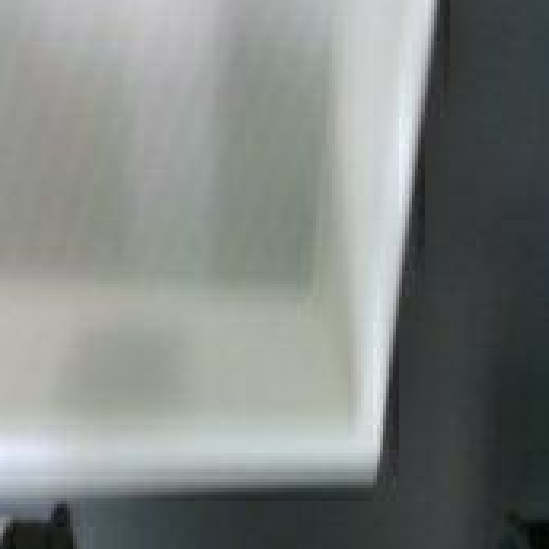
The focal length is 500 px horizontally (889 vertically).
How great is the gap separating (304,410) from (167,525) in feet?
0.15

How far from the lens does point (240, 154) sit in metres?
0.13

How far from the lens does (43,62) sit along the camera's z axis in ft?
0.39

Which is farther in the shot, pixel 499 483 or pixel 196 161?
pixel 499 483

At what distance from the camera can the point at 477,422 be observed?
0.16 m

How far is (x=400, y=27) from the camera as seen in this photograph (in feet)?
0.43

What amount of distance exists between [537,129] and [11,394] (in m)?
0.15

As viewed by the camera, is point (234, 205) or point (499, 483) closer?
point (234, 205)

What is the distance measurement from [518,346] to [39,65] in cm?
14.2

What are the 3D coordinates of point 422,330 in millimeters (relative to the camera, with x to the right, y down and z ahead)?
(44, 9, 152)

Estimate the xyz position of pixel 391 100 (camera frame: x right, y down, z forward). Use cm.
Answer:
(3.1, -2.6, 13.5)

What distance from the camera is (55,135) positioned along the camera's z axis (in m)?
0.12

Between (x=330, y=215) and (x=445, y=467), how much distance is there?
0.208 ft

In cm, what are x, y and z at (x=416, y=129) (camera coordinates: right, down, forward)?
(3.8, -2.2, 13.8)

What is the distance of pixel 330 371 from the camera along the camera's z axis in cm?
14.9

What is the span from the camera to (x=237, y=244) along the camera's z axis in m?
0.14

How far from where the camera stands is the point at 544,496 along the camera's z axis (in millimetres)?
172

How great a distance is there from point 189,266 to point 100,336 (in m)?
0.03

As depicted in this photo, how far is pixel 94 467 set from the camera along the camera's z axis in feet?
0.47

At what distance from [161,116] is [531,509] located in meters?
0.14
